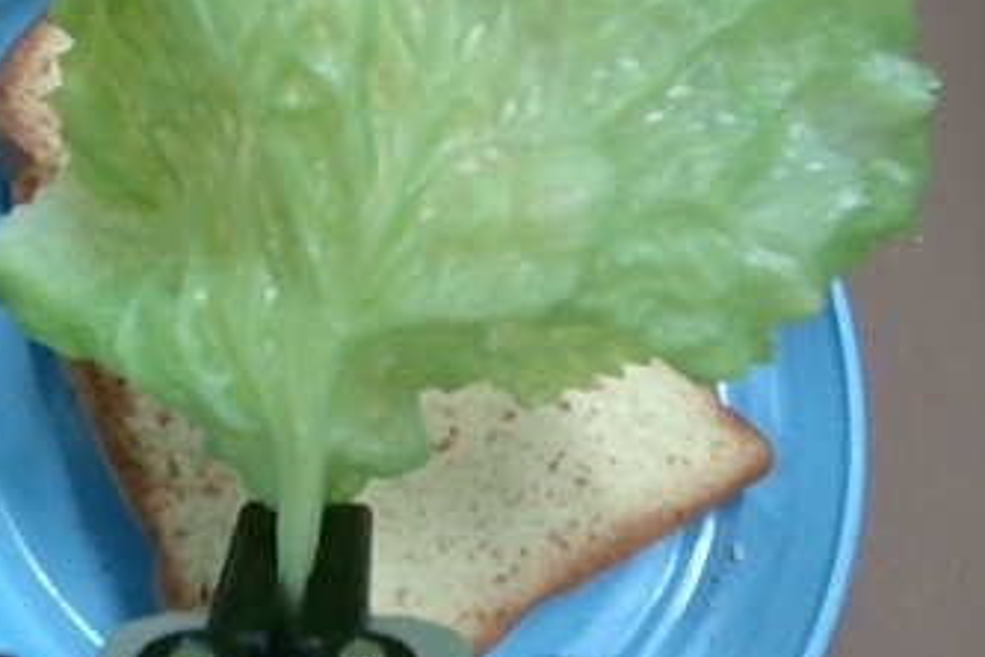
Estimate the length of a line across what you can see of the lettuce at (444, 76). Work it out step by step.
Physical span ≈ 11.3 cm
Edges: (53, 12), (923, 156)
Span in pixels = sqrt((923 - 53)^2 + (156 - 12)^2) = 882 px
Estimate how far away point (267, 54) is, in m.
0.129
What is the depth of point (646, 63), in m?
0.131
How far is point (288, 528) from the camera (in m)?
0.138
